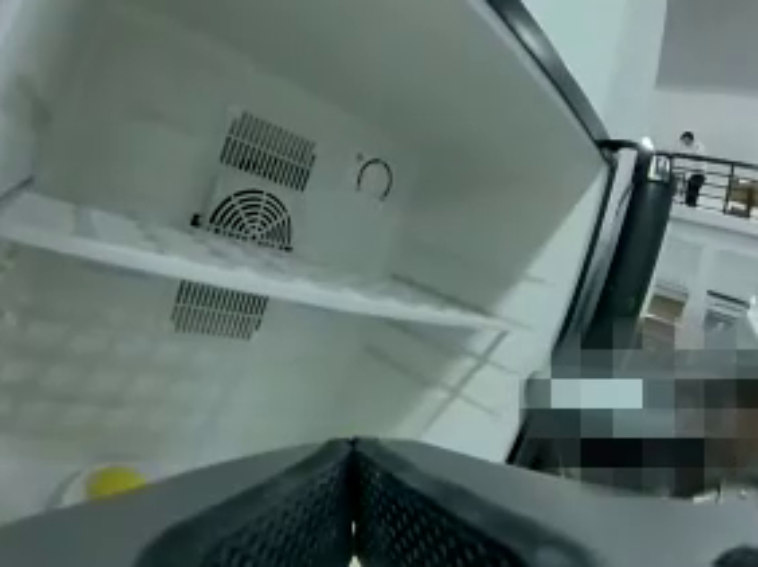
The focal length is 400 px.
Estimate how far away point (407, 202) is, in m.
0.46
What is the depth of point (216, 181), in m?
0.33
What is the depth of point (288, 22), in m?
0.24
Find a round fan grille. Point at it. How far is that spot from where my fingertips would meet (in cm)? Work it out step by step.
Where the fingertips would meet: at (370, 431), depth ~ 11.0 cm
Round fan grille: at (251, 216), depth ~ 35.3 cm
Forward = object depth - fingertip depth = 35.3 - 11.0 = 24.3 cm
Right of the fingertips ~ -8.9 cm
Down from the fingertips ~ -7.9 cm
Total distance = sqrt(forward**2 + right**2 + down**2) = sqrt(24.3**2 + (-8.9)**2 + (-7.9)**2) = 27.1 cm
